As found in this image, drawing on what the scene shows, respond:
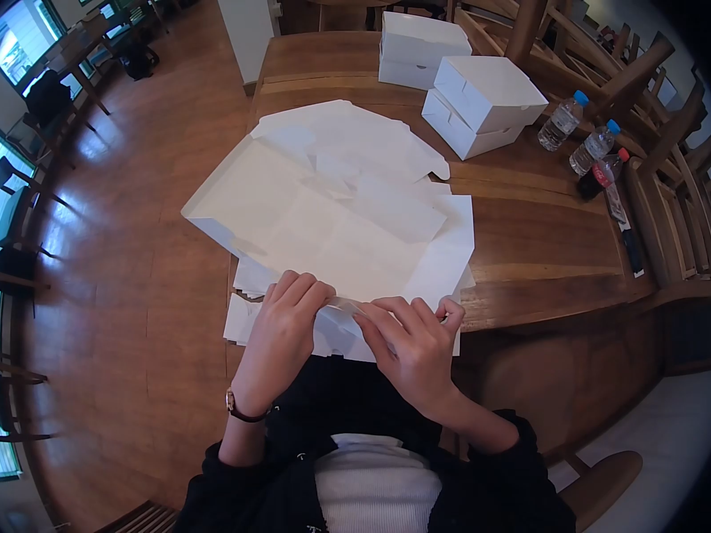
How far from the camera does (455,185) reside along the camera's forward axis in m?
0.409

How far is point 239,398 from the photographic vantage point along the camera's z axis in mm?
233

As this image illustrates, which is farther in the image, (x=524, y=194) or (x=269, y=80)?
(x=269, y=80)

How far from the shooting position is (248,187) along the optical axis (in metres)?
0.357

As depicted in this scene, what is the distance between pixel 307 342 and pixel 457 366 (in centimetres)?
56.9

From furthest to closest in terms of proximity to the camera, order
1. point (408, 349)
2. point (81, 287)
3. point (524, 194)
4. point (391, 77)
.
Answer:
point (81, 287) > point (391, 77) > point (524, 194) > point (408, 349)

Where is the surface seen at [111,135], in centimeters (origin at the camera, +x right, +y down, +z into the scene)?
(-206.0, -116.7, 143.2)

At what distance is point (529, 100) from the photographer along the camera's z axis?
31.9cm

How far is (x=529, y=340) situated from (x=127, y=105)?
3.304 metres

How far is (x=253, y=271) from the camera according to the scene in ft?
1.120

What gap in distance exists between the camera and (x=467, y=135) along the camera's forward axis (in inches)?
15.09

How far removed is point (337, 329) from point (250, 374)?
12.5 centimetres

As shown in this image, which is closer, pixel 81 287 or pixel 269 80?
pixel 269 80

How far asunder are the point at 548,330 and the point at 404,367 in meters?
0.912

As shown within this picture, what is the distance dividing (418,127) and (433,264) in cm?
26.6

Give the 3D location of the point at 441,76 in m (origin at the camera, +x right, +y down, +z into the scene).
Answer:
(0.151, -0.313, 0.357)

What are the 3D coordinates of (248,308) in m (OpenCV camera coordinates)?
(-0.136, 0.054, 0.328)

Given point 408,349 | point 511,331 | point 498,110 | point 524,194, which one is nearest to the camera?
point 408,349

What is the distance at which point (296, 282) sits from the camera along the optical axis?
257 millimetres

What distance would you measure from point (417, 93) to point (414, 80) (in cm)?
3.1

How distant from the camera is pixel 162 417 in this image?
87.2cm

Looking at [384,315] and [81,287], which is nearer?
[384,315]

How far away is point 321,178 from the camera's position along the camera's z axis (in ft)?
1.243
